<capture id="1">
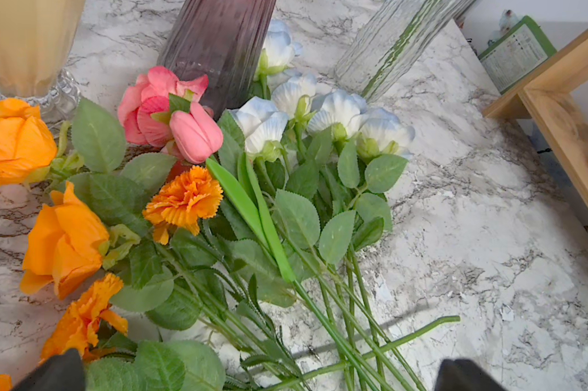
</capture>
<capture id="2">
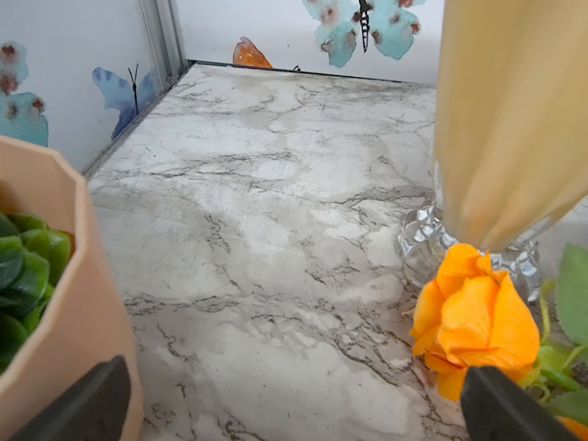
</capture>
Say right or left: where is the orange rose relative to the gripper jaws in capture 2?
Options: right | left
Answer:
right
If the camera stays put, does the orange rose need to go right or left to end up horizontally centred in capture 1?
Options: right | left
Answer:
right
